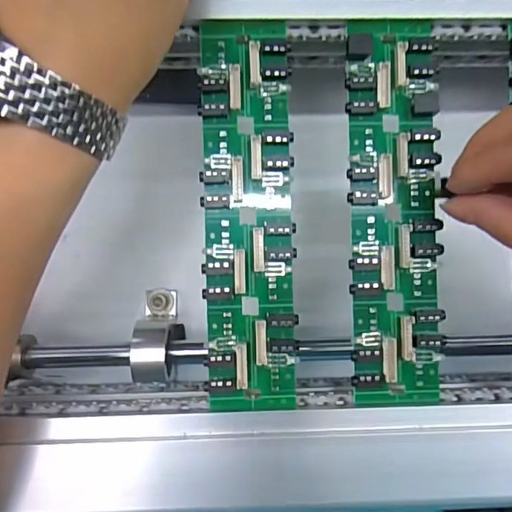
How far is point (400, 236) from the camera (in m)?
0.218
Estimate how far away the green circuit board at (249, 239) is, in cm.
22.2
